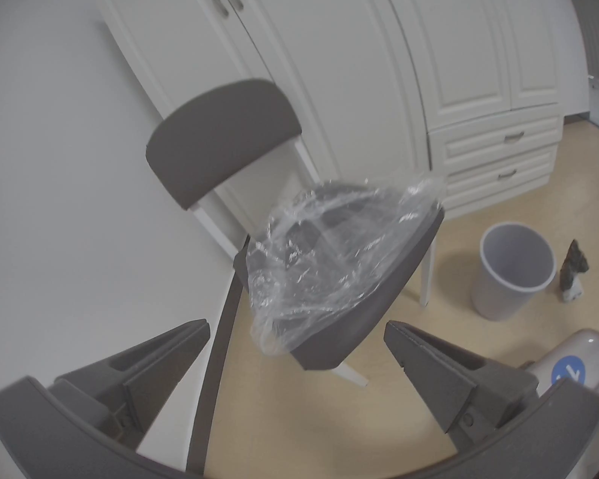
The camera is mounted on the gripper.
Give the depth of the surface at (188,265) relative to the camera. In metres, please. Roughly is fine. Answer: 0.77m
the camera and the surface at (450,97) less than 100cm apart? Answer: yes
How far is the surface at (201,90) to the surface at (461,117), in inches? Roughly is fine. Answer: 33in
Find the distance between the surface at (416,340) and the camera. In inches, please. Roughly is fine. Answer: 3in
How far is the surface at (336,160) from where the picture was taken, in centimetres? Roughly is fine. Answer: 62cm
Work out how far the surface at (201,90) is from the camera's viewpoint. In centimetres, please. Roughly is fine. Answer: 46cm
